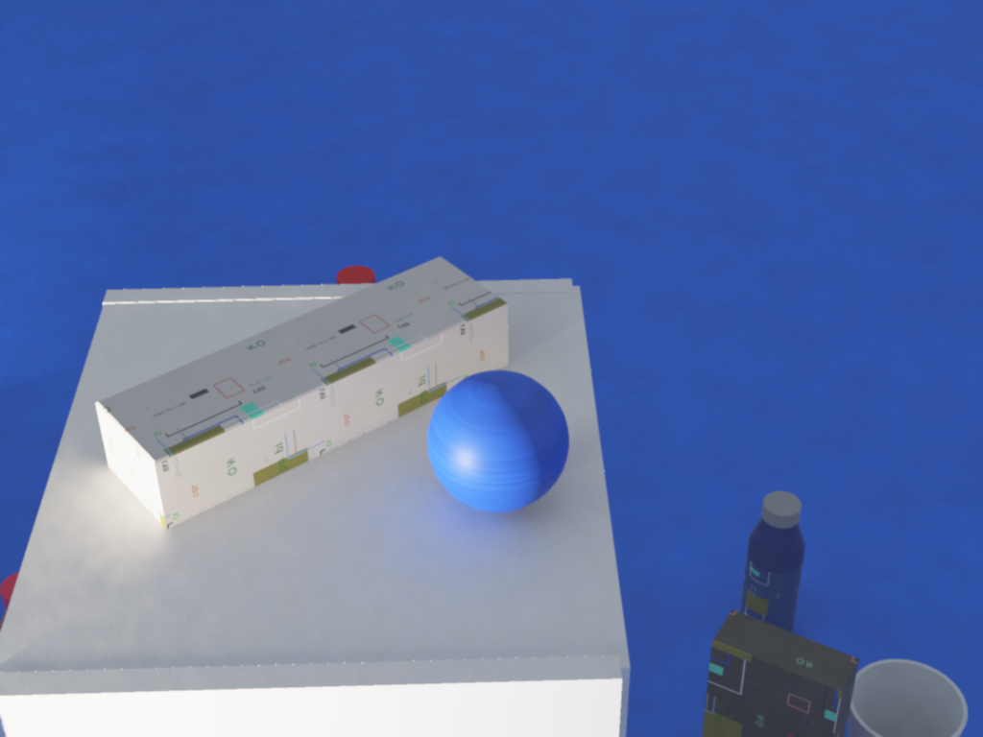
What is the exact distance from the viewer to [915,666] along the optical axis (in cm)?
113.4

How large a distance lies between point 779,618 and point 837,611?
0.250ft

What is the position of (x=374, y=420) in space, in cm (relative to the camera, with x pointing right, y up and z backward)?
(-5.0, -2.3, -65.8)

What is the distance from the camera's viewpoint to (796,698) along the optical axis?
103.4cm

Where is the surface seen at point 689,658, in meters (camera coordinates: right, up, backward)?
(0.164, -0.241, -1.263)

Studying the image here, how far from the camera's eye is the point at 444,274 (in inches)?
27.34

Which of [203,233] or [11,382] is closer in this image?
[11,382]

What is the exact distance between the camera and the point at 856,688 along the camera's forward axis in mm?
1126

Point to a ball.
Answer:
[498,440]

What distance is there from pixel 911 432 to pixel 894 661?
1.344ft

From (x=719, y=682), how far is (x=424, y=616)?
1.782 ft

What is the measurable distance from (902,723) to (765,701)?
170mm

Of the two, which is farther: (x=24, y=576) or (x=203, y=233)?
(x=203, y=233)

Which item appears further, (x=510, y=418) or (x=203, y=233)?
(x=203, y=233)

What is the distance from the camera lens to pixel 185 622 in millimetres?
570

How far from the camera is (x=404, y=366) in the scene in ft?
2.144

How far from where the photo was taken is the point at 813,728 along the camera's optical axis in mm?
1042

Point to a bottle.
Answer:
[775, 562]

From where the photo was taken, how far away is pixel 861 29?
7.400ft
